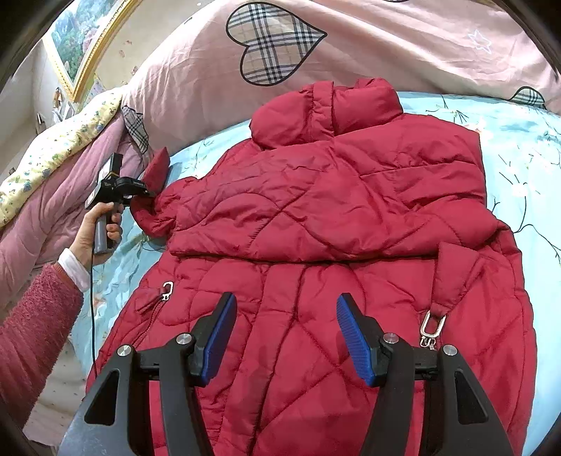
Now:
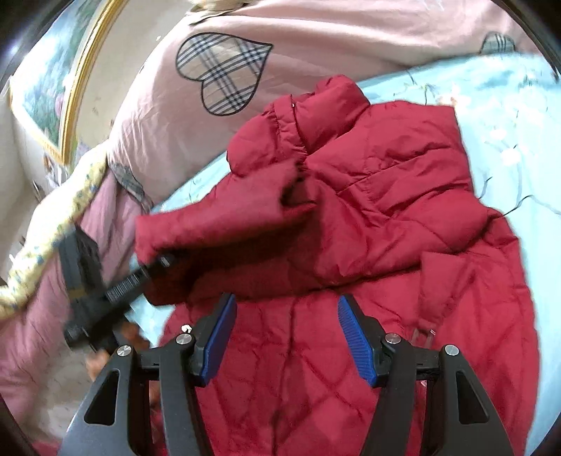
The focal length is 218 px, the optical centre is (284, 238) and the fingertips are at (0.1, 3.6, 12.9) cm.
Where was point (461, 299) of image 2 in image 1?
[469, 290]
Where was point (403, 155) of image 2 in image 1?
[432, 159]
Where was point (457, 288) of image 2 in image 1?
[469, 279]
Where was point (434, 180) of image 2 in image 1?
[456, 186]
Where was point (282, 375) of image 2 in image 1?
[279, 347]
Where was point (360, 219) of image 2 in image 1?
[382, 204]
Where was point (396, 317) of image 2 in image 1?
[409, 298]
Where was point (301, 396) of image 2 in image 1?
[299, 372]
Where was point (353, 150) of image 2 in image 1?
[387, 141]
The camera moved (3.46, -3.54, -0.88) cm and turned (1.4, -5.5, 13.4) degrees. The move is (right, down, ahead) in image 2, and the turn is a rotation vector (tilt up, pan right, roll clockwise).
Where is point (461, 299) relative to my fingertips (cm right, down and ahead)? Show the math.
Same point in image 1: (469, 290)
Lens distortion: too large to triangulate
Depth by eye ≈ 11.0 cm
Right of the camera ≈ 12.4 cm
Down from the camera ≈ 4.2 cm
Offset = (right, down, depth) − fingertips = (12.4, 4.2, 11.0) − (0.1, 3.6, 12.9) = (12.3, 0.6, -1.9) cm
Would the fingertips close on that exact spot? no
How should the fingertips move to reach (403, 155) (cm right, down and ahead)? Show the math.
Same point in image 1: (432, 159)
Lens distortion: too large to triangulate
Depth by eye ≈ 17.2 cm
Right of the camera ≈ 11.3 cm
Down from the camera ≈ -7.9 cm
Offset = (right, down, depth) − fingertips = (11.3, -7.9, 17.2) − (0.1, 3.6, 12.9) = (11.2, -11.5, 4.3) cm
Would the fingertips close on that exact spot? no
